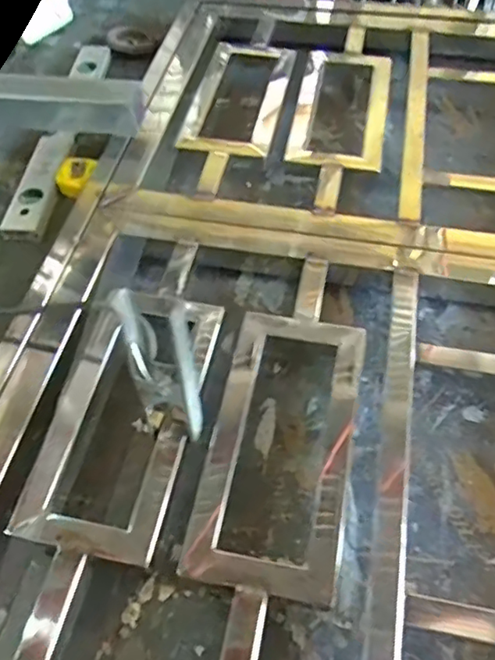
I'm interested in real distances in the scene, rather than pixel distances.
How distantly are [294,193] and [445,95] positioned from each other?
0.306 metres

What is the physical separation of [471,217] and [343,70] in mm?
319

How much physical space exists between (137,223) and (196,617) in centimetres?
43.0

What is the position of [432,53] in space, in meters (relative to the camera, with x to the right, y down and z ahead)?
(0.282, -0.422, 0.884)

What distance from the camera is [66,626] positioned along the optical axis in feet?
1.504

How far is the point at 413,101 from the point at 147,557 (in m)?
0.695

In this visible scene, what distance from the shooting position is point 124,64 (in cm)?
95.0

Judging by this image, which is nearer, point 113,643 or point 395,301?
point 113,643

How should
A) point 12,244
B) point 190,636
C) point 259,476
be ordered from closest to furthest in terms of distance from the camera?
point 190,636, point 259,476, point 12,244

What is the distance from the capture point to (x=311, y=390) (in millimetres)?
615

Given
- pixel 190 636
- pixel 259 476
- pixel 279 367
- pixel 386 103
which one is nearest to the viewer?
pixel 190 636

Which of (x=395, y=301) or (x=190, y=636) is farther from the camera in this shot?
(x=395, y=301)

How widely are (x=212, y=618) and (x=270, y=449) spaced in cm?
16.2

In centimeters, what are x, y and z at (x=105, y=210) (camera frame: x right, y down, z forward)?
(-17.1, -14.4, 69.8)

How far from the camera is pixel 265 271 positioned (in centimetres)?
71.0

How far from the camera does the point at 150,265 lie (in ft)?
2.384

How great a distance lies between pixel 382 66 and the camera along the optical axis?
85.8cm

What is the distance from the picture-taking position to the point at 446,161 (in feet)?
2.736

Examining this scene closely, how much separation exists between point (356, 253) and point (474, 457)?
0.829 ft

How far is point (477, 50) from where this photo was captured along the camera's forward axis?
0.896 metres

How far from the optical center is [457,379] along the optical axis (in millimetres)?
612

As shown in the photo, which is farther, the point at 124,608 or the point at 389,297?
the point at 389,297

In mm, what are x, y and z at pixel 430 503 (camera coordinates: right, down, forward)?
(173, 164, 549)
